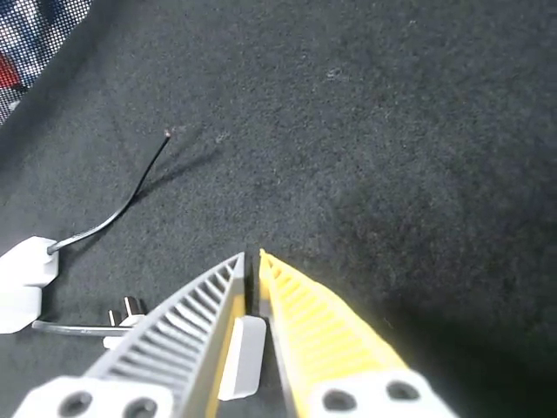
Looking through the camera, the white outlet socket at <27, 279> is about 254 mm away.
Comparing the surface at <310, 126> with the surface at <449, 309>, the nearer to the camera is the surface at <449, 309>.
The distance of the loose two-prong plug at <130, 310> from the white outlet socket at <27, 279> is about 95 mm.
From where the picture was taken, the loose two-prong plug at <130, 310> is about 206 mm away.
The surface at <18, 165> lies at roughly 349 mm from the camera.
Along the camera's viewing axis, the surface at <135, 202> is 238 mm out.
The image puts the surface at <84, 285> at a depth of 244 mm.
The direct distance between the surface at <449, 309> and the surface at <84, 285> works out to 207 mm.
